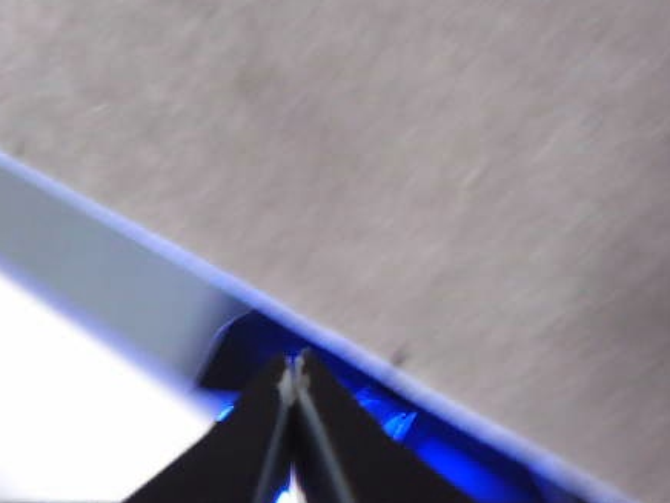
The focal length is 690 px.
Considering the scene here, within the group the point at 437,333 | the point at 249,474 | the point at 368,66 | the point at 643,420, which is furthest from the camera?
the point at 368,66

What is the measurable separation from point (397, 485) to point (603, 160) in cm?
19.4

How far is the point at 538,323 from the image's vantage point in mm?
250

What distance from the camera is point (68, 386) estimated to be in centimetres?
31.0

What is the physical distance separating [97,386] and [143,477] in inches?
1.78

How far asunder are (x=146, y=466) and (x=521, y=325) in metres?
0.164

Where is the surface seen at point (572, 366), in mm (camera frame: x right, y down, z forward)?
(81, 40, 245)

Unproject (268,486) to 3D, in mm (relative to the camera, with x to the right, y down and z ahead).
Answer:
(-9, 32, 95)

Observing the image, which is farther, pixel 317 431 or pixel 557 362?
pixel 557 362

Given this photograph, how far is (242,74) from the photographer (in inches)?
11.91

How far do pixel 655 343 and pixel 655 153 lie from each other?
6.5cm

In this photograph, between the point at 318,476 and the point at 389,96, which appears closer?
the point at 318,476

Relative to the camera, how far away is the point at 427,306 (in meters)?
0.263

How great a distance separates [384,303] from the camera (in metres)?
0.269

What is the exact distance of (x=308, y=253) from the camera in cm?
28.2

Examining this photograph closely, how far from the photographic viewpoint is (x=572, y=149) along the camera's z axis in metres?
0.253

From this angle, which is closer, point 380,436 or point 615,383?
point 380,436

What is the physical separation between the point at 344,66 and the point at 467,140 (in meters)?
0.061

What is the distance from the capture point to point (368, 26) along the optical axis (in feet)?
0.935

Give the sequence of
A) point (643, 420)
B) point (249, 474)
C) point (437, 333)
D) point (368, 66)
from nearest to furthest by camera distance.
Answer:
point (249, 474) → point (643, 420) → point (437, 333) → point (368, 66)

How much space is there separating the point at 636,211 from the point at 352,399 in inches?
6.71

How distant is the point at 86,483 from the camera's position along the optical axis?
0.983 feet

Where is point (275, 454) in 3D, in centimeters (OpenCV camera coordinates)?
(-0.9, 3.0, 10.3)
